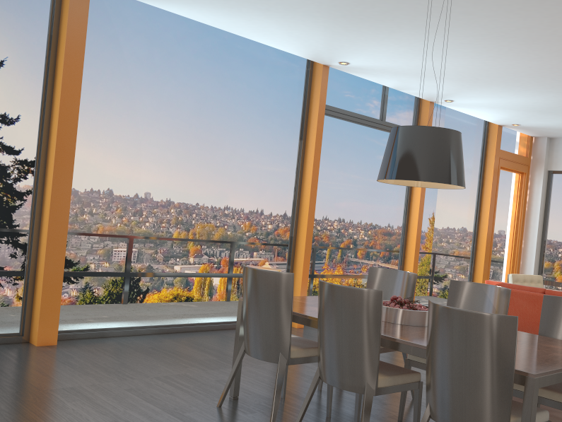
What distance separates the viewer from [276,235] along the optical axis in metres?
7.39

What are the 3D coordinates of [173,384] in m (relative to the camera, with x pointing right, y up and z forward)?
(-0.79, -1.28, 4.58)

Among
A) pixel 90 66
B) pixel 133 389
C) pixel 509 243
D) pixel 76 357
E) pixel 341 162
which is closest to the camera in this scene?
pixel 133 389

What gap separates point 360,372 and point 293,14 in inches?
140

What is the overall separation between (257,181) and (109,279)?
2048 mm

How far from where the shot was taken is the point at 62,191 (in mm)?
5419

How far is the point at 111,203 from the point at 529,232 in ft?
26.0

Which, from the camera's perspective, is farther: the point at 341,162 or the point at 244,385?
the point at 341,162

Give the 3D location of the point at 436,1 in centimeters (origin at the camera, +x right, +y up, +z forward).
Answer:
(125, 168, 504)

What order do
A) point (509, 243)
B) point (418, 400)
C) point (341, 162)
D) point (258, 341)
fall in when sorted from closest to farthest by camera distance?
point (418, 400), point (258, 341), point (341, 162), point (509, 243)

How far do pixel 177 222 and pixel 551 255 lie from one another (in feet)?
24.2

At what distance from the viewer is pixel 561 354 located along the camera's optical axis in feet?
11.1

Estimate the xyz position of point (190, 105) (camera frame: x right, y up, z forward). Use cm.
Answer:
(-93, 108, 647)

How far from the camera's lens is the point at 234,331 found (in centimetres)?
683

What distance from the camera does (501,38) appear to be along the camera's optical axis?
581cm

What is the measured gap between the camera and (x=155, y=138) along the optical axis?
622 cm

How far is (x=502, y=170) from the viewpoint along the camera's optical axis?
10.7 meters

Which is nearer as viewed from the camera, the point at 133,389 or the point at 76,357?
the point at 133,389

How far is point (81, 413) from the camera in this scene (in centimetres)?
378

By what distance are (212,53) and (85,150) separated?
1766mm

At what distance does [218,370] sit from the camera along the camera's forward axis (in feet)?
16.8

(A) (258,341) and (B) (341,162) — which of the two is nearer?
(A) (258,341)

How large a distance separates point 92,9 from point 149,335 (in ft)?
10.2
